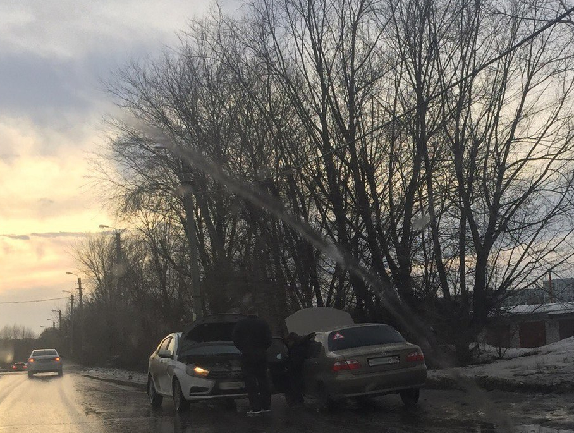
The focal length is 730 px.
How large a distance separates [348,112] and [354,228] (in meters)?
3.39

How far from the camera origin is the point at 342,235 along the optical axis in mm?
21197

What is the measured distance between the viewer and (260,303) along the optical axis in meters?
25.8

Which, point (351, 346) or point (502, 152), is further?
point (502, 152)

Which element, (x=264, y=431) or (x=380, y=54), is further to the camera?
(x=380, y=54)

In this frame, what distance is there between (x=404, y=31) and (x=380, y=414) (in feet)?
39.4

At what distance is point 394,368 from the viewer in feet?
39.1

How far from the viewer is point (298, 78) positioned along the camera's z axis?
876 inches

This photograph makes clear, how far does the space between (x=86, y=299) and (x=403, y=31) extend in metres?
65.6

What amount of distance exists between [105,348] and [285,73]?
149 feet

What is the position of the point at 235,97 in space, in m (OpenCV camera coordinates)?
(-1.73, -4.01, 24.54)

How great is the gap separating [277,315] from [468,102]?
33.6ft

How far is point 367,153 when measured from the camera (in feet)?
68.9

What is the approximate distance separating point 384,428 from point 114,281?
53.6 metres

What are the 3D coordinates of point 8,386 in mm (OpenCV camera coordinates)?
(-10705, 6537, 28000)

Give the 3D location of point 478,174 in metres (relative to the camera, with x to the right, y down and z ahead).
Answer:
(4.98, -1.10, 19.25)

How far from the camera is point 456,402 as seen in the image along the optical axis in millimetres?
12612

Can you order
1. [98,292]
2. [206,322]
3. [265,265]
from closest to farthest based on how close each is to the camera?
[206,322] < [265,265] < [98,292]

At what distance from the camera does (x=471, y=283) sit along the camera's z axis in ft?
65.6

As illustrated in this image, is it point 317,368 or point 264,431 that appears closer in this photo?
point 264,431

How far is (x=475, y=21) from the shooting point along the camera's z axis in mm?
19647

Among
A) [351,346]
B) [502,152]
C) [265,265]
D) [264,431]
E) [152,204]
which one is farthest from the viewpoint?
[152,204]

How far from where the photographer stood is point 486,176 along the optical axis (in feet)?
63.0
